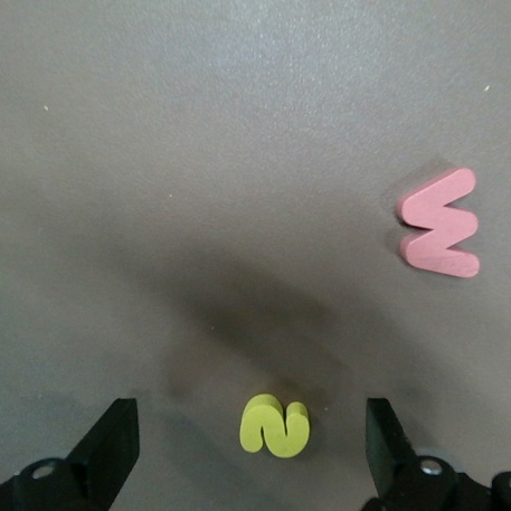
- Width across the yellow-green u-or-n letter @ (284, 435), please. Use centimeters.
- 2.4 centimeters
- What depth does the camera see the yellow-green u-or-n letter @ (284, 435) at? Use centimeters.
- 15.4 centimeters
